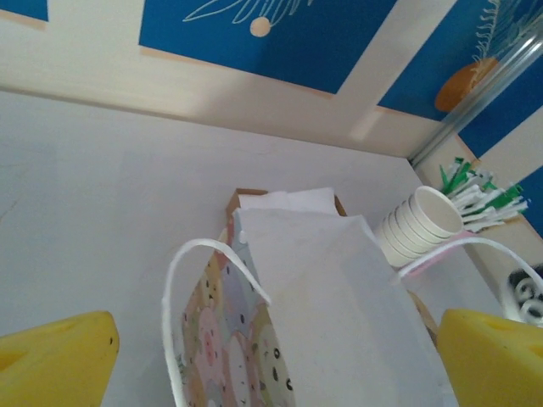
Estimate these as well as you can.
What's the camera's distance to the spot at (153, 137)?
a. 14 centimeters
b. 29 centimeters
c. 60 centimeters
-> c. 60 centimeters
Estimate the camera's range to the spot at (65, 33).
a. 50 centimeters
b. 94 centimeters
-> a. 50 centimeters
what is distance of the spot at (51, 263) to the camera
a. 41 centimeters
b. 67 centimeters
-> a. 41 centimeters
What depth would a depth sensor at the camera report for the spot at (406, 116)?
a. 124 centimeters
b. 87 centimeters
-> b. 87 centimeters
Compare the depth of the spot at (395, 237) and the spot at (141, 118); which is closer to the camera?
a. the spot at (141, 118)
b. the spot at (395, 237)
-> b. the spot at (395, 237)
What is the distance between the camera and the spot at (206, 40)?
a. 57 centimeters
b. 30 centimeters
-> a. 57 centimeters
The spot at (395, 237) is how far from the spot at (406, 116)?
a. 48 centimeters
b. 98 centimeters
c. 24 centimeters
d. 12 centimeters
-> a. 48 centimeters
Estimate how far the spot at (141, 118) lies from the spot at (206, 40) in the physical scene.
a. 10 centimeters
b. 6 centimeters
c. 33 centimeters
d. 19 centimeters
-> d. 19 centimeters
